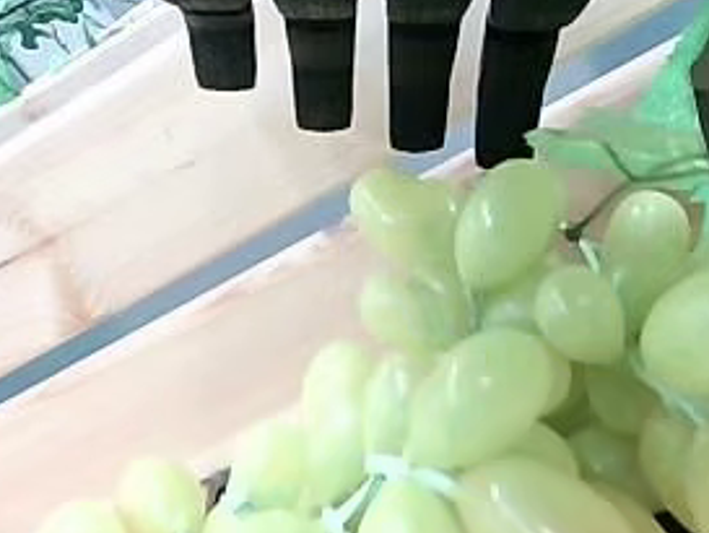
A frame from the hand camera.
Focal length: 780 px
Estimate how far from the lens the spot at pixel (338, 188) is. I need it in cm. 22.5cm
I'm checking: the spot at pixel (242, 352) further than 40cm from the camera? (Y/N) N
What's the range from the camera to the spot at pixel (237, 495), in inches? 6.8in
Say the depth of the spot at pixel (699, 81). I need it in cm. 6.6cm
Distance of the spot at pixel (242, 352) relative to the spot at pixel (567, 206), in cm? 12.8cm
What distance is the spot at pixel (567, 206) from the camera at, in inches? 6.1in
